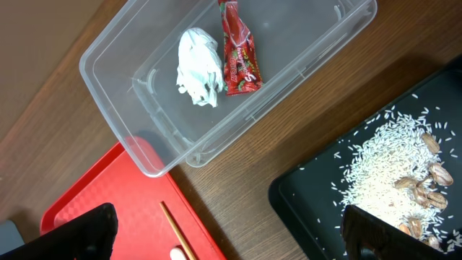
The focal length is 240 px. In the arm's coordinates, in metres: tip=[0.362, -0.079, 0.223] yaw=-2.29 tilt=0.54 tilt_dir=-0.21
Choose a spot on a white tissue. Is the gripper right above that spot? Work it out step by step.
White tissue: at (199, 66)
Going straight down, the gripper lands at: (277, 160)
Offset right in the picture ≈ -0.101 m
Offset up in the picture ≈ 0.128 m
Picture right, in the arm's axes = (cos(yaw), sin(yaw)) = (cos(-2.29), sin(-2.29)) = (-0.659, -0.752)
Picture up, in the arm's axes = (-sin(yaw), cos(yaw)) = (0.752, -0.659)
Move = offset right · picture right + offset up · picture up = -0.101 · (-0.659, -0.752) + 0.128 · (0.752, -0.659) = (0.163, -0.008) m
Goal = tip + move = (0.362, -0.079) + (0.163, -0.008) = (0.525, -0.087) m
Length of the move = √(0.163² + (-0.008)²) = 0.163 m
Lined up (within 0.02 m)? 0.163 ≥ 0.02, so no
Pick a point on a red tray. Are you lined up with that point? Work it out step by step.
Red tray: at (114, 183)
Going straight down, the gripper lands at: (277, 160)
Offset right in the picture ≈ -0.272 m
Offset up in the picture ≈ -0.048 m
Picture right, in the arm's axes = (cos(yaw), sin(yaw)) = (cos(-2.29), sin(-2.29)) = (-0.659, -0.752)
Picture up, in the arm's axes = (-sin(yaw), cos(yaw)) = (0.752, -0.659)
Move = offset right · picture right + offset up · picture up = -0.272 · (-0.659, -0.752) + (-0.048) · (0.752, -0.659) = (0.143, 0.236) m
Goal = tip + move = (0.362, -0.079) + (0.143, 0.236) = (0.505, 0.157) m
Length of the move = √(0.143² + 0.236²) = 0.276 m
Lined up (within 0.02 m)? 0.276 ≥ 0.02, so no
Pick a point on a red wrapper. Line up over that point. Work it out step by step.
Red wrapper: at (242, 76)
Going straight down, the gripper lands at: (277, 160)
Offset right in the picture ≈ -0.043 m
Offset up in the picture ≈ 0.111 m
Picture right, in the arm's axes = (cos(yaw), sin(yaw)) = (cos(-2.29), sin(-2.29)) = (-0.659, -0.752)
Picture up, in the arm's axes = (-sin(yaw), cos(yaw)) = (0.752, -0.659)
Move = offset right · picture right + offset up · picture up = -0.043 · (-0.659, -0.752) + 0.111 · (0.752, -0.659) = (0.112, -0.041) m
Goal = tip + move = (0.362, -0.079) + (0.112, -0.041) = (0.474, -0.120) m
Length of the move = √(0.112² + (-0.041)²) = 0.119 m
Lined up to begin with (within 0.02 m)? 0.119 ≥ 0.02, so no
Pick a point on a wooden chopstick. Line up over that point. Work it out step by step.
Wooden chopstick: at (182, 239)
Going straight down, the gripper lands at: (277, 160)
Offset right in the picture ≈ -0.142 m
Offset up in the picture ≈ -0.123 m
Picture right, in the arm's axes = (cos(yaw), sin(yaw)) = (cos(-2.29), sin(-2.29)) = (-0.659, -0.752)
Picture up, in the arm's axes = (-sin(yaw), cos(yaw)) = (0.752, -0.659)
Move = offset right · picture right + offset up · picture up = -0.142 · (-0.659, -0.752) + (-0.123) · (0.752, -0.659) = (0.001, 0.188) m
Goal = tip + move = (0.362, -0.079) + (0.001, 0.188) = (0.363, 0.109) m
Length of the move = √(0.001² + 0.188²) = 0.188 m
Lined up to begin with (within 0.02 m)? 0.188 ≥ 0.02, so no
